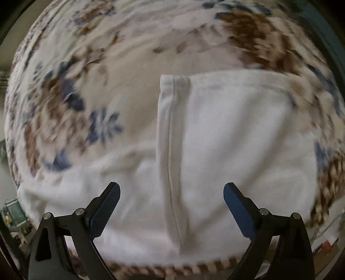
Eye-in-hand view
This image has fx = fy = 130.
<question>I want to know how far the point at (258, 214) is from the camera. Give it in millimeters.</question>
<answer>About 63 millimeters</answer>
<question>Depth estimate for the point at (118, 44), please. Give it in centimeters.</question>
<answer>About 20.4 centimeters</answer>
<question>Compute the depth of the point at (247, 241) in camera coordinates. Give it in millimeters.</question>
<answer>About 134 millimeters</answer>
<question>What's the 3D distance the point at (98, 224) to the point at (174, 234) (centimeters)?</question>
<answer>About 11.5 centimeters</answer>
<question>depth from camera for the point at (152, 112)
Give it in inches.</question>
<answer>About 8.0 inches</answer>
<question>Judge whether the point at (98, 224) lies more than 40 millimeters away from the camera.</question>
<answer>Yes</answer>
